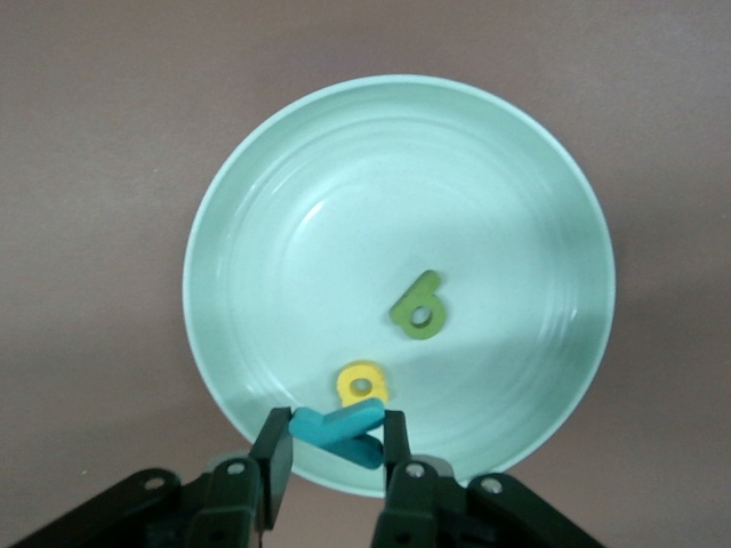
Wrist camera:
(1) camera to the surface at column 665, row 112 distance pls
Roughly is fine.
Solution: Looks like 21 cm.
(2) Need depth of the surface at column 605, row 66 from the camera. Roughly is fine.
Solution: Approximately 21 cm.
(3) Estimate the distance between the camera and the surface at column 626, row 69. Roughly is fine.
Solution: The surface at column 626, row 69 sits about 21 cm away.
